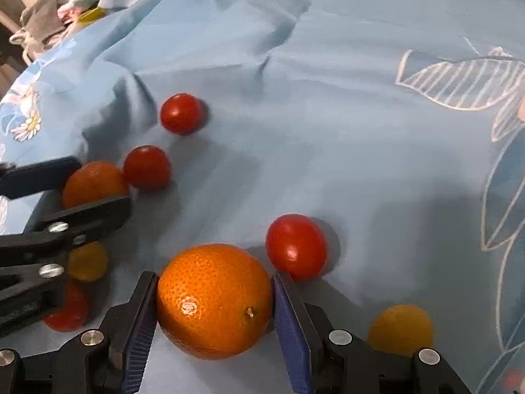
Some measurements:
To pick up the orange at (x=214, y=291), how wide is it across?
1.6 in

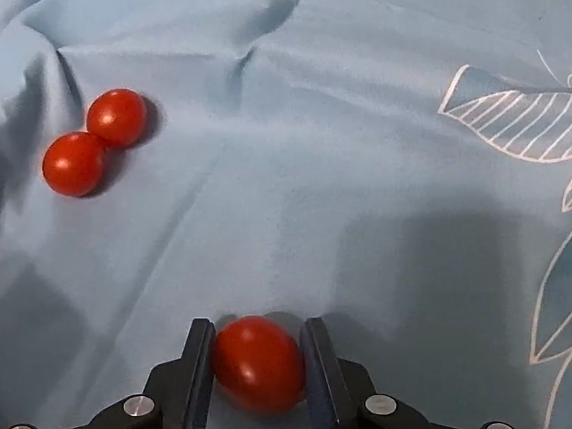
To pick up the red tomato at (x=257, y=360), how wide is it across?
1.0 in

